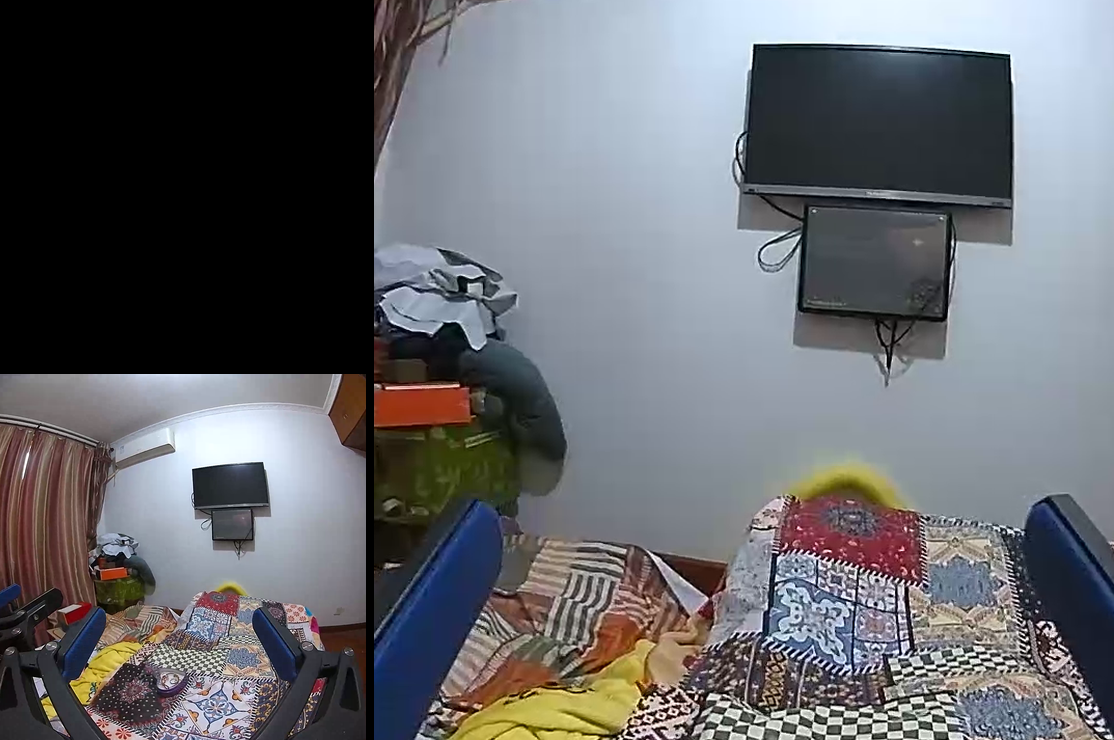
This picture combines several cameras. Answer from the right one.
Input: Is it the smaller screen at pixel (874, 262) or the patchwork quilt at pixel (917, 690) that's farther from the camera?
Output: the smaller screen
Input: Give me the width of the smaller screen at pixel (874, 262), please.
Output: 39 centimetres
Input: Checking: how far is the dark television at pixel (877, 125) from my camera right now?
Output: 164 centimetres
Input: Roughly how far is the patchwork quilt at pixel (917, 690) from the smaller screen at pixel (874, 262) in the actual scene?
Output: 117 centimetres
